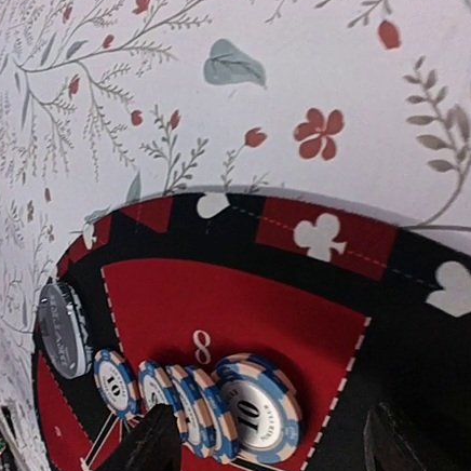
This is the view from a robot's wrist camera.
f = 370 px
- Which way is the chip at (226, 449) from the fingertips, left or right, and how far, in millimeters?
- Left 15 millimeters.
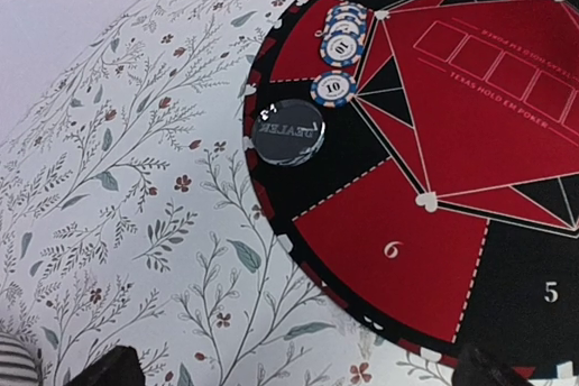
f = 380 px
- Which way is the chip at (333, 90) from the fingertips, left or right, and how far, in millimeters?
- Right 30 millimeters.
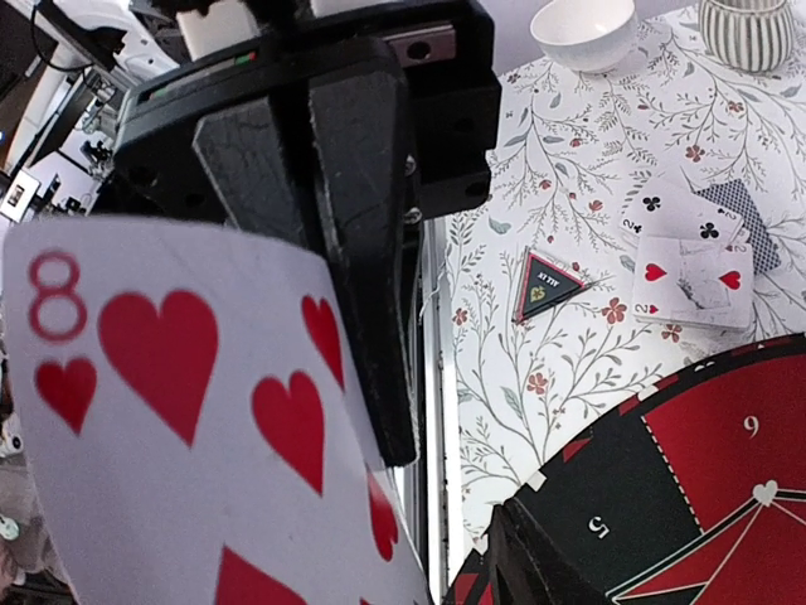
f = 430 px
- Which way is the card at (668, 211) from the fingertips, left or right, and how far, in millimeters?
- Right 201 millimeters.
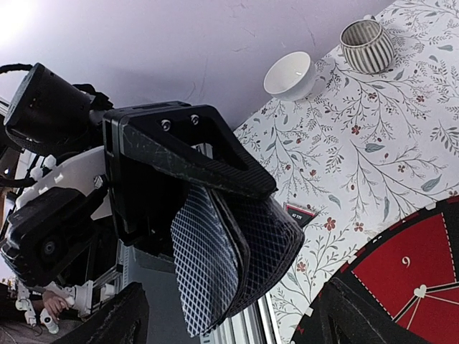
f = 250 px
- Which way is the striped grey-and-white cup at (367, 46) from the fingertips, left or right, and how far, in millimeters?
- Right 227 millimeters.
